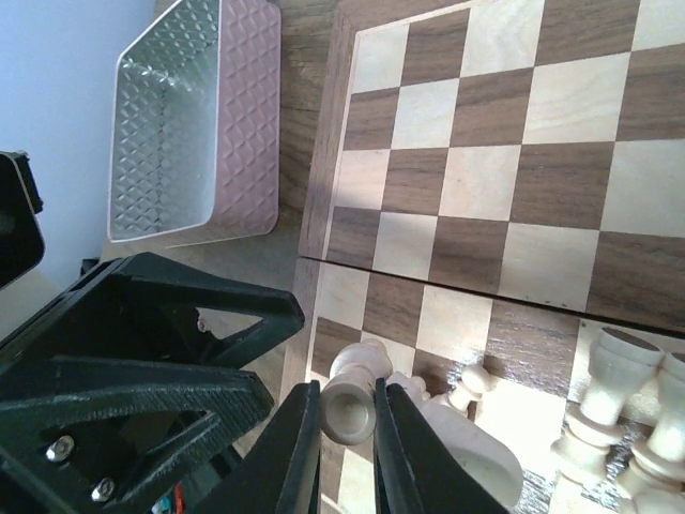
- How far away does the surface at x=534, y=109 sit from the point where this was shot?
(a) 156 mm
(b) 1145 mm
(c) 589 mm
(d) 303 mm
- (a) 156 mm
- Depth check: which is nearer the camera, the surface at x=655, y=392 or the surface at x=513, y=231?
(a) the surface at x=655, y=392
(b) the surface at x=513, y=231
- (a) the surface at x=655, y=392
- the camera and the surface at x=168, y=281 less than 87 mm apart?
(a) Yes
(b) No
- (b) No
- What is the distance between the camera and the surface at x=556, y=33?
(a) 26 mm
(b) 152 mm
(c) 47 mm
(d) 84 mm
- (b) 152 mm
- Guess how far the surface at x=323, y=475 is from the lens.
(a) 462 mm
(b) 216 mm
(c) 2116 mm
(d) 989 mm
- (b) 216 mm
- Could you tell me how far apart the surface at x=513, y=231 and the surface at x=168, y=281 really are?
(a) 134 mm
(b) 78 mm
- (a) 134 mm
